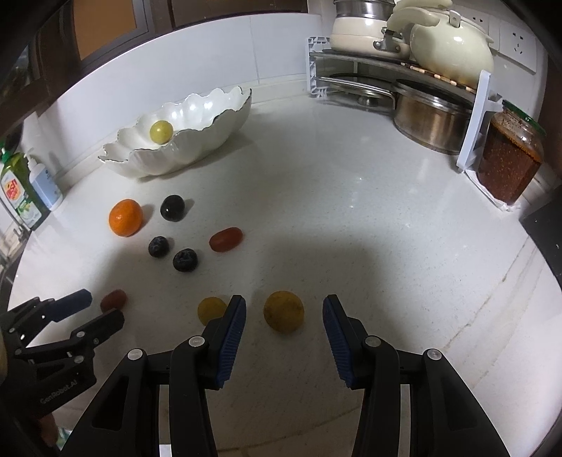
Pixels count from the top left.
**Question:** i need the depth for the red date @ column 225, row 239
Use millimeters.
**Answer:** approx. 177 millimeters

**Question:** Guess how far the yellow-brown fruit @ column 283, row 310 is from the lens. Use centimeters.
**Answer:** approx. 12.8 centimeters

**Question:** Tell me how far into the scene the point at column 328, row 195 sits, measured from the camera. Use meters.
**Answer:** approx. 0.217 meters

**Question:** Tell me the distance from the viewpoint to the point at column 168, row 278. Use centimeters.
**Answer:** approx. 17.0 centimeters

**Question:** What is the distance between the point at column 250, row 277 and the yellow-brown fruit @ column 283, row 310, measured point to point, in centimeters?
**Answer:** approx. 4.8 centimeters

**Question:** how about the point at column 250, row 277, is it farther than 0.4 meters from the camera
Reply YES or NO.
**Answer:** NO

